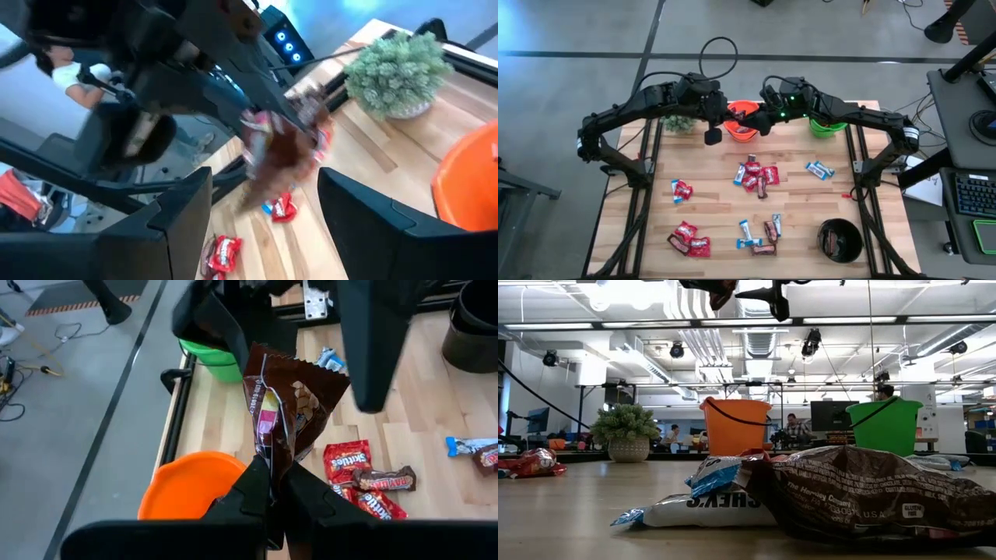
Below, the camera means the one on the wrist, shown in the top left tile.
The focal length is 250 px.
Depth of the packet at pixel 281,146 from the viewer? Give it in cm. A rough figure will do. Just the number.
11
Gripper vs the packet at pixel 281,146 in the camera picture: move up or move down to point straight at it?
up
